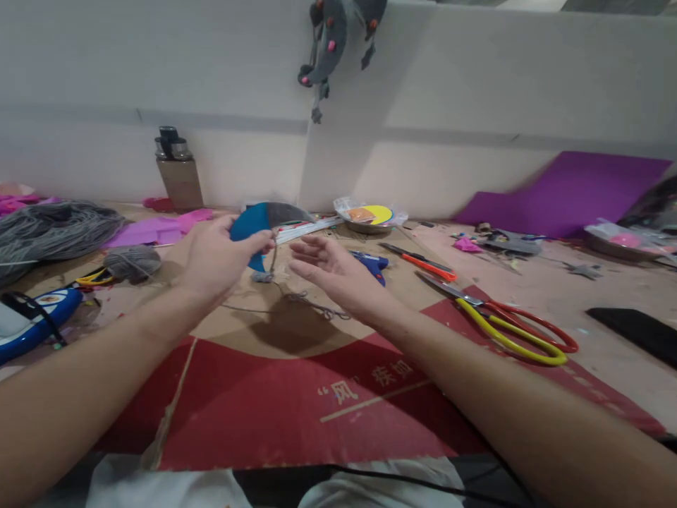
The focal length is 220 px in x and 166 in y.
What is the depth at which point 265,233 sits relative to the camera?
238mm

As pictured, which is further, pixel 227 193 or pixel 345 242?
pixel 227 193

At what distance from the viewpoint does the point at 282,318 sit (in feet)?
0.935

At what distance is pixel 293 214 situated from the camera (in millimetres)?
250

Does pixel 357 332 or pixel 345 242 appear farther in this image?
pixel 345 242

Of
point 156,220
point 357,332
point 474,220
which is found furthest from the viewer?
point 474,220

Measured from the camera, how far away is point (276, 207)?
23.5 cm

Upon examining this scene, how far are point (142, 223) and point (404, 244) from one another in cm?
59.8

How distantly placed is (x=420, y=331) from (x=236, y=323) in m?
0.200

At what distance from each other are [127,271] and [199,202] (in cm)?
36.6

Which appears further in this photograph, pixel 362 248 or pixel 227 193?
pixel 227 193

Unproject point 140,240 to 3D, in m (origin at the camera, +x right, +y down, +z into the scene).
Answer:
(-0.390, -0.037, 0.365)

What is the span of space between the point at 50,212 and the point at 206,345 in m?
0.541

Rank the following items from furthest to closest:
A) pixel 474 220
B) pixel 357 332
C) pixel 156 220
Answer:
pixel 474 220, pixel 156 220, pixel 357 332

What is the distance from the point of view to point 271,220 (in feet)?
0.794

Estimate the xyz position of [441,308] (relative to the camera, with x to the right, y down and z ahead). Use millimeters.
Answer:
(150, 110, 391)

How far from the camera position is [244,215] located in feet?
0.738

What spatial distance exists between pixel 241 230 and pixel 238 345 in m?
0.174

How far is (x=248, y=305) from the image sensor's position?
0.291 metres

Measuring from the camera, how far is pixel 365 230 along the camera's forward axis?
1.905ft

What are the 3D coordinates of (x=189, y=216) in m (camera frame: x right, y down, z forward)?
(-0.356, -0.121, 0.473)

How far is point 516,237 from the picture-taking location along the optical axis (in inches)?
28.36

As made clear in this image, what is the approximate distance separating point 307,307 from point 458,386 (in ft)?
0.570
